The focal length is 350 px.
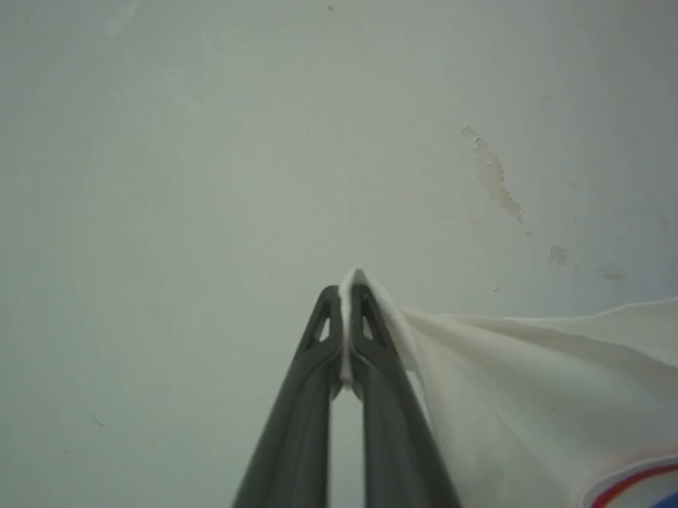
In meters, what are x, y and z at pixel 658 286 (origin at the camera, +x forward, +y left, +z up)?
(0.289, -0.290, -0.029)

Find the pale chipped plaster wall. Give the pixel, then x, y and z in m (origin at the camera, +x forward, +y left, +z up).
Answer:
(119, 142), at (0.326, 0.201, 0.103)

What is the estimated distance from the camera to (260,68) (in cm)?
33.1

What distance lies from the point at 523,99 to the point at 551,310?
0.19 m

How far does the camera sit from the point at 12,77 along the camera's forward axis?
1.122 feet

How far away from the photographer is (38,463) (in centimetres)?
28.6

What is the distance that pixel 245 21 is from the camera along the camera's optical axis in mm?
340

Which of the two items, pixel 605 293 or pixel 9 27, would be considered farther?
pixel 9 27

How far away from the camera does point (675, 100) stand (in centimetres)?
32.2

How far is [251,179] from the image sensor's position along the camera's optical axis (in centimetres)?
31.4

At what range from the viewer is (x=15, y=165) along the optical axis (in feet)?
1.07

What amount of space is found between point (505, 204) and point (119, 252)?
342mm

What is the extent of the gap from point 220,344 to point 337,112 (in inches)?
9.04

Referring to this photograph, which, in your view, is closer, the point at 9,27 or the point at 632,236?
the point at 632,236

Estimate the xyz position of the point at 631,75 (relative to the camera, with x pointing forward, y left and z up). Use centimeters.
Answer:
(31.6, -28.4, 17.5)

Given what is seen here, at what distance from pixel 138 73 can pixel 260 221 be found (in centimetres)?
18.9

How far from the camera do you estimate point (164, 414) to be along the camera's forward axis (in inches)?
11.22
